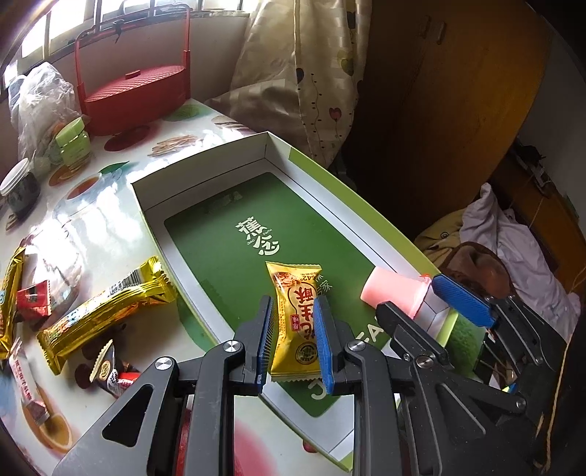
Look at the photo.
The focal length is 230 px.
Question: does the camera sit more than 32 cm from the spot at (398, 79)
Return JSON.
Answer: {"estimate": true}

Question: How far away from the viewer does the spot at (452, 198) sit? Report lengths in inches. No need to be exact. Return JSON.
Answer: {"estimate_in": 27}

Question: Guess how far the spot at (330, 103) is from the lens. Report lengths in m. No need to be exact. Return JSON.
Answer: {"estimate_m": 0.51}

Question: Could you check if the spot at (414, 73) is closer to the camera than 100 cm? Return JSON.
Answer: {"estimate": true}

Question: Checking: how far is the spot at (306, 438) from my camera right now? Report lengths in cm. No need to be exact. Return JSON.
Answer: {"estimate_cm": 8}

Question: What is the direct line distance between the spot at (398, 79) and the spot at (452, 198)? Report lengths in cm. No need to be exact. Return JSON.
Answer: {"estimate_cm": 48}

